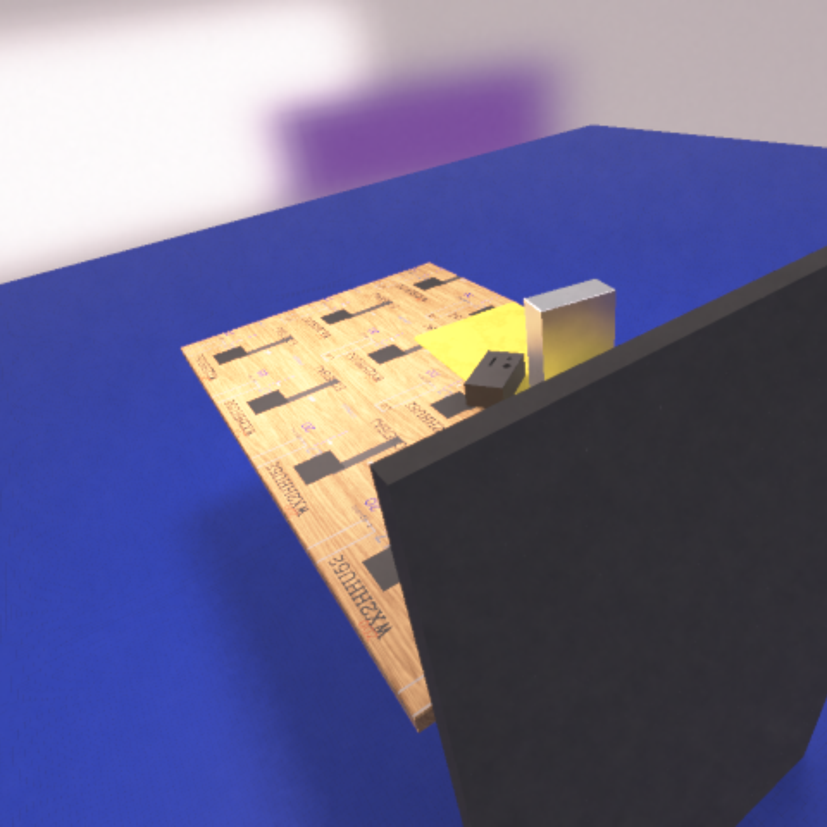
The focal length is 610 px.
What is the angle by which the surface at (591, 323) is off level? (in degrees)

90 deg

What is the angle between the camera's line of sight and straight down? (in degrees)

57 deg

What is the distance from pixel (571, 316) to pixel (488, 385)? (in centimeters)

17 cm

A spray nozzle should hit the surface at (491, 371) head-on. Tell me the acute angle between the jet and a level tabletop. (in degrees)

89 deg

